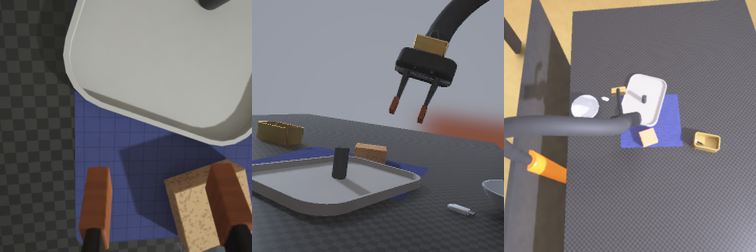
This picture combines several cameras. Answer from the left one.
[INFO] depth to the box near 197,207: 0.208 m
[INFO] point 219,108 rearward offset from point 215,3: 0.034 m
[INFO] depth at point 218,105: 0.223 m
